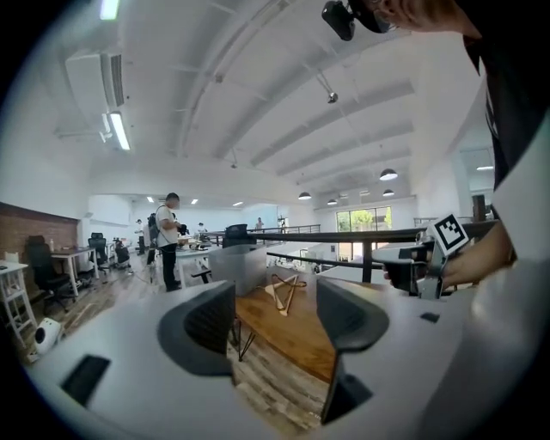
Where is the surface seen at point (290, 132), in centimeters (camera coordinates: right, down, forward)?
(42.0, -248.1, 335.9)

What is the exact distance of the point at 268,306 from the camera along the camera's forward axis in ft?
1.729

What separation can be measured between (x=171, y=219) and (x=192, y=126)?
202.8cm

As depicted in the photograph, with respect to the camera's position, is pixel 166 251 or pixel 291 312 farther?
pixel 166 251

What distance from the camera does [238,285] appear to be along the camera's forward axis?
0.615 m

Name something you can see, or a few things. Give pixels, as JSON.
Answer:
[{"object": "hangers", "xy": [284, 293]}]

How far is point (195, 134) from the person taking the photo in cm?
265.4

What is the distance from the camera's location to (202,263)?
3568 mm

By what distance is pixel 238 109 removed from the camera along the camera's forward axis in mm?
2255

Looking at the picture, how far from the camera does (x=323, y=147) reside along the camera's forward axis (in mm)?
3974

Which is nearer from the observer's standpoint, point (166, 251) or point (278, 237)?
point (278, 237)

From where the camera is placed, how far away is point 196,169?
144.01 inches

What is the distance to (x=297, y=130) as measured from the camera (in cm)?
326.4

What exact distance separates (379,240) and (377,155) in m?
5.003

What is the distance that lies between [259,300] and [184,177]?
4.276m

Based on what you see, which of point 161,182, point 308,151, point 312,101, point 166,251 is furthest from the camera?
point 308,151

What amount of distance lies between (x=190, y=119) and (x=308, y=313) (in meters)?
3.447

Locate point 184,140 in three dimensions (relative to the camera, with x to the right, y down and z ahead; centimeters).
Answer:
(-226.6, -193.3, 254.7)
